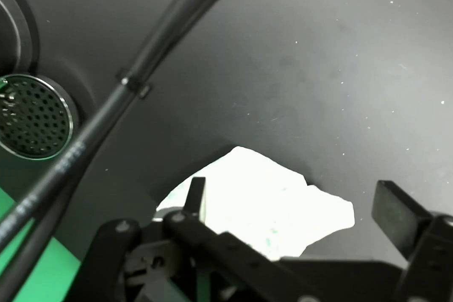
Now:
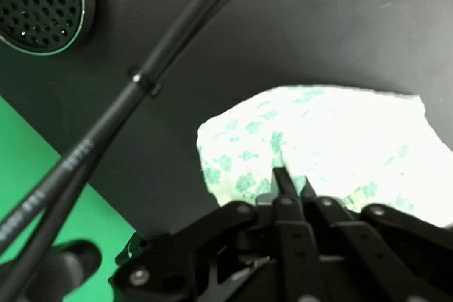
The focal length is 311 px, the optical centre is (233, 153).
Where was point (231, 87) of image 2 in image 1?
[178, 172]
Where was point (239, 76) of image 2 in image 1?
[183, 165]
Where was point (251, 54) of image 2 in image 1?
[191, 151]
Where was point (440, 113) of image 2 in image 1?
[324, 184]
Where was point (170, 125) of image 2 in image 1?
[133, 200]
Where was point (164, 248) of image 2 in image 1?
on the gripper
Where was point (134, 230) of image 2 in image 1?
hidden
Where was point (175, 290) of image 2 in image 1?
on the gripper
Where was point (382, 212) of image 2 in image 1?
on the gripper
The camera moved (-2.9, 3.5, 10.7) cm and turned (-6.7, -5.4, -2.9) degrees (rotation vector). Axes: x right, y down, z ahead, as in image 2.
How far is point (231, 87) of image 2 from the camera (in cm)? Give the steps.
In image 1: (178, 172)
Lens distortion: small
Corrected for the turn = (178, 172) rotated by (6.7, 5.4, 2.9) degrees = (208, 134)
Shift in y = 134 - 87 = 47 px
Pixels from centre = 134 - 153 = -19 px
Depth = (focal length × move down - pixels from centre × move ahead) / shift = (311 × 3.5 - (-19) × 10.7) / 47 = (1088.5 - (-203.3)) / 47 = 1291.8 / 47 = 27.5 cm
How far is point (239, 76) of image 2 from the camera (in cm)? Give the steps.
In image 1: (183, 165)
Lens distortion: small
Corrected for the turn = (183, 165) rotated by (6.7, 5.4, 2.9) degrees = (213, 127)
Shift in y = 127 - 76 = 51 px
Pixels from centre = 127 - 153 = -26 px
Depth = (focal length × move down - pixels from centre × move ahead) / shift = (311 × 3.5 - (-26) × 10.7) / 51 = (1088.5 - (-278.2)) / 51 = 1366.7 / 51 = 26.8 cm
